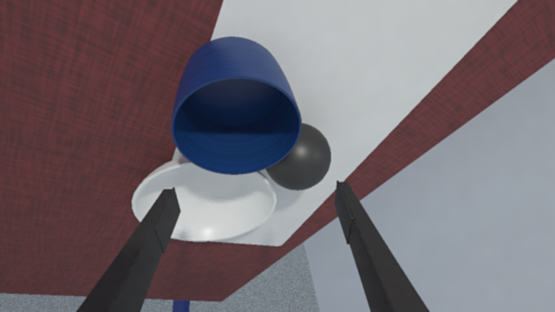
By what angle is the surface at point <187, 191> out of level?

2°

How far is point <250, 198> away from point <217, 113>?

130 mm

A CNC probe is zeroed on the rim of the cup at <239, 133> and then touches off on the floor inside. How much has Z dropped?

58 mm

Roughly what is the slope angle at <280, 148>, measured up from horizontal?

89°

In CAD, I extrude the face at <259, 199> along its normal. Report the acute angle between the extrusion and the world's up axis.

52°

